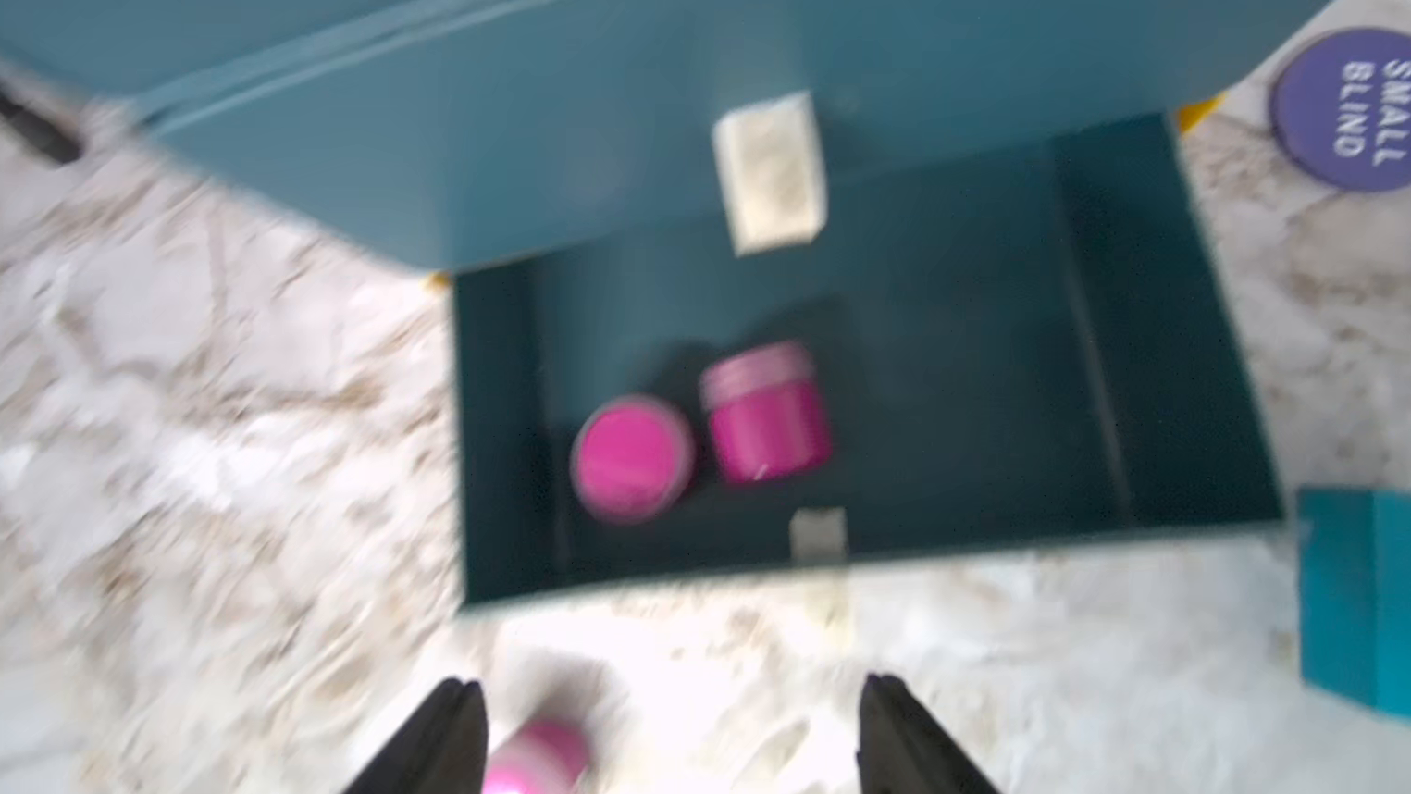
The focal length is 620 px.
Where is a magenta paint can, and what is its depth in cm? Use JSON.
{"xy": [761, 393], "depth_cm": 18.1}
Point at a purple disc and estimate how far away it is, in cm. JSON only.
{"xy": [1372, 105], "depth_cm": 18.6}
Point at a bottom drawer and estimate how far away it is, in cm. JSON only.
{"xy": [1002, 301], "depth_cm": 20.1}
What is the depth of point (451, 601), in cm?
22.8
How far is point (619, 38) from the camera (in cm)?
8.3
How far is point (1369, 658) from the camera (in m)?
0.151
